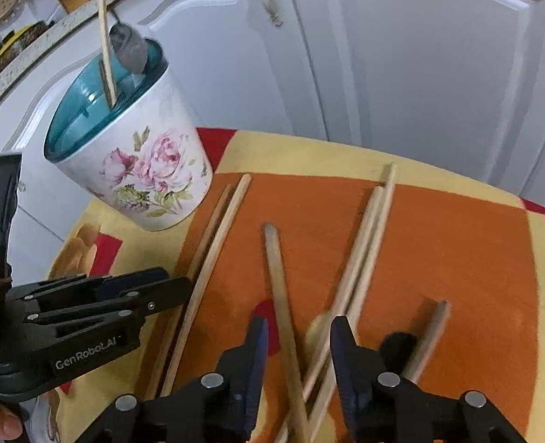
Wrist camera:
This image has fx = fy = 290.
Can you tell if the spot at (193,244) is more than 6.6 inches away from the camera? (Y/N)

Y

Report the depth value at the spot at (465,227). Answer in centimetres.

16.0

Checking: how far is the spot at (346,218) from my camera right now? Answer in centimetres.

19.3

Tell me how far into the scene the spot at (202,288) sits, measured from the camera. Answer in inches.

7.6

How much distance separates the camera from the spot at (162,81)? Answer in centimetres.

16.9

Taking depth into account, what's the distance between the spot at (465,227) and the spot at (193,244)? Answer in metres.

0.201

